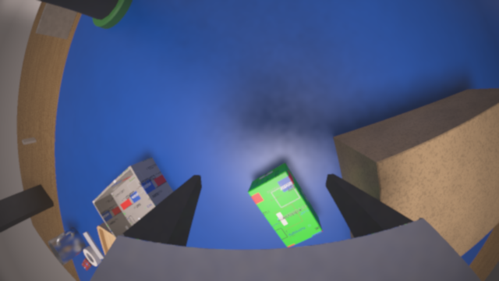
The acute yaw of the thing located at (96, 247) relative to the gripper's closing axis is 60 degrees.
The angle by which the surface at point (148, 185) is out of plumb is 0 degrees.
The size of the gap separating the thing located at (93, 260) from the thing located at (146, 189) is 232 mm.
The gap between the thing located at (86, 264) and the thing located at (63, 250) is 24 mm.
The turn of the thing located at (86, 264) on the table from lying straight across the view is 43 degrees.
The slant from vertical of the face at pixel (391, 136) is 0 degrees.
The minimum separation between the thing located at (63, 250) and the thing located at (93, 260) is 9 mm.
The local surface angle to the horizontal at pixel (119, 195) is 0 degrees.
